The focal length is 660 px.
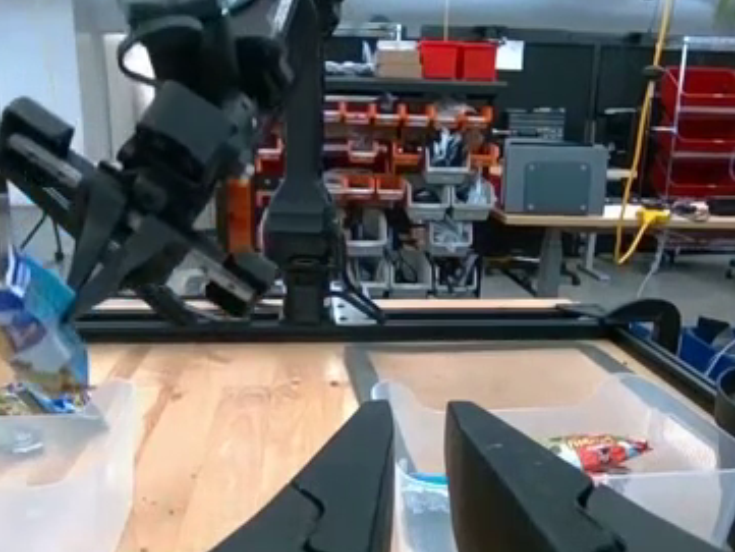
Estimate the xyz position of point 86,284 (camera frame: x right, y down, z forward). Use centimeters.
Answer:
(-15.9, 0.5, 36.9)

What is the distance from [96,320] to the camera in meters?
0.767

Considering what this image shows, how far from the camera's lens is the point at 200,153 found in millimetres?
367

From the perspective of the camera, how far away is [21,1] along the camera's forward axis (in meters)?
4.493

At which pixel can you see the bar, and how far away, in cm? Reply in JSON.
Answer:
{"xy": [33, 330], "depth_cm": 35.0}

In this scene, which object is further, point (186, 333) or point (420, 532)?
point (186, 333)

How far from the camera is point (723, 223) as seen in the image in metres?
2.333

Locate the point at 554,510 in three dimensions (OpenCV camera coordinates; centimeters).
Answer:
(1.9, 2.4, 6.6)

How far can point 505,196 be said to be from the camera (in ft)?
7.678

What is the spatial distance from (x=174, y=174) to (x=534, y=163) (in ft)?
6.761

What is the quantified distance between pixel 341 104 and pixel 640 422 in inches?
83.46

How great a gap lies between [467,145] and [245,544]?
2510 millimetres

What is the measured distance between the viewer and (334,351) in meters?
0.740

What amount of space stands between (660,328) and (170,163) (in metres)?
0.667

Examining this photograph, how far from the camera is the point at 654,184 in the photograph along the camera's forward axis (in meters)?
3.369

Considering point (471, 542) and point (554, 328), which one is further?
point (554, 328)

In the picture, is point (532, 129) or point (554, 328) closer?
point (554, 328)

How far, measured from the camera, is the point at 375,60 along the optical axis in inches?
96.41
